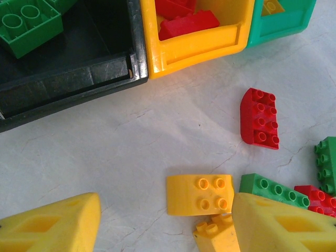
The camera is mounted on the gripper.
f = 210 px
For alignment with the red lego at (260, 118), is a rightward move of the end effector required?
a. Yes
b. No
a
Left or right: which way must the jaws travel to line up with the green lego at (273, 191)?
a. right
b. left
a
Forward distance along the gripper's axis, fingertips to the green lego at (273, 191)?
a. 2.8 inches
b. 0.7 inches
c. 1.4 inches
a
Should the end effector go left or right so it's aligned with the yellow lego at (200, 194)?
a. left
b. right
b
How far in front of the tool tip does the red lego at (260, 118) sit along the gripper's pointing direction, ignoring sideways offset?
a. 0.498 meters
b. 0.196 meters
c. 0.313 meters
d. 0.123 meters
d
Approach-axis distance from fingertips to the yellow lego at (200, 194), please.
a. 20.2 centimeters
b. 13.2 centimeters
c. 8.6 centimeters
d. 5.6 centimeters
d
